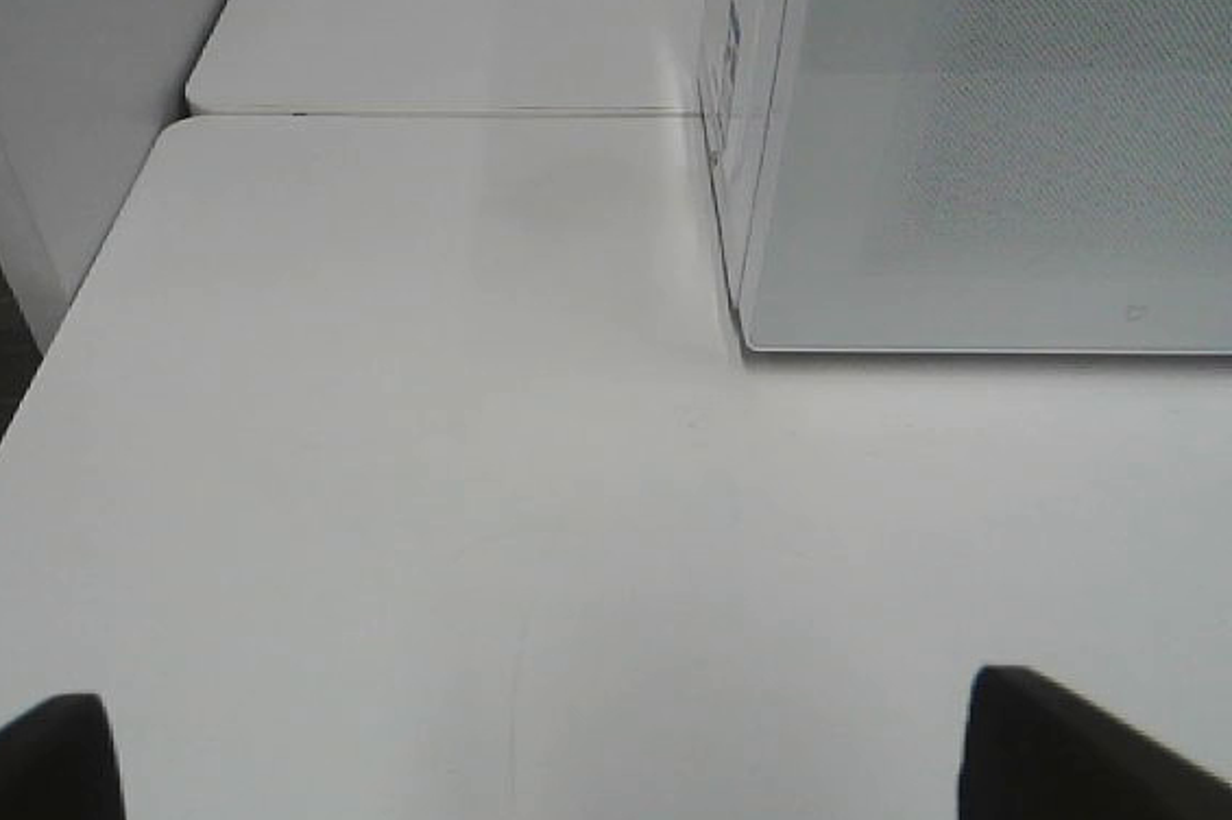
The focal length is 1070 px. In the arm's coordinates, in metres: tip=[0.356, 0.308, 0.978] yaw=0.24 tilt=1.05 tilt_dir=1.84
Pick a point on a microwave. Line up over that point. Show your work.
Microwave: at (971, 190)
Spot straight below the gripper: below the picture
Error right in the picture ≈ 0.181 m
Error up in the picture ≈ 0.320 m
Picture right, in the arm's axes = (cos(yaw), sin(yaw)) = (cos(0.24), sin(0.24)) = (0.971, 0.238)
Picture up, in the arm's axes = (-sin(yaw), cos(yaw)) = (-0.238, 0.971)
Move = error right × picture right + error up × picture up = 0.181 × (0.971, 0.238) + 0.320 × (-0.238, 0.971) = (0.100, 0.354) m
New position = tip + move = (0.356, 0.308) + (0.100, 0.354) = (0.456, 0.662) m
Distance to move = √(0.100² + 0.354²) = 0.368 m
Lined up before moving (within 0.02 m)? 0.368 ≥ 0.02, so no
